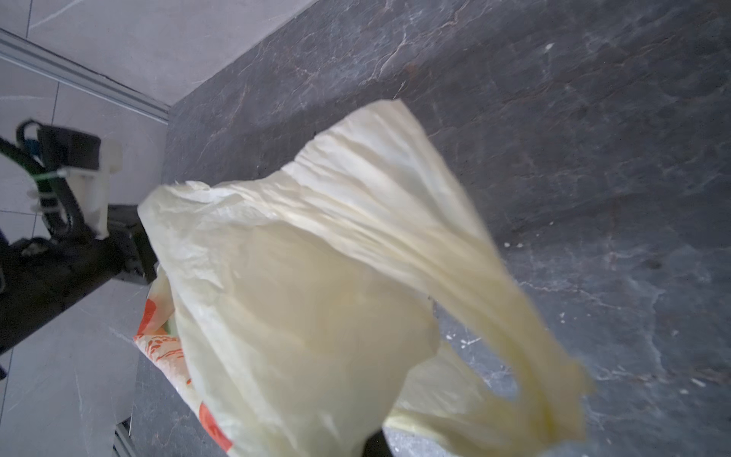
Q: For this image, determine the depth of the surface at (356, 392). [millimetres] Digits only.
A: 75
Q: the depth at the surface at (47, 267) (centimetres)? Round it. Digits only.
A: 21
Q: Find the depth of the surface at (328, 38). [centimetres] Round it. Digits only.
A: 31
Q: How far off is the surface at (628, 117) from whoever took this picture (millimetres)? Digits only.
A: 153
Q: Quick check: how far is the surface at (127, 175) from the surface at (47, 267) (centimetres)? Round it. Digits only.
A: 54
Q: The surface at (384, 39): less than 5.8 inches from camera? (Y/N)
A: N
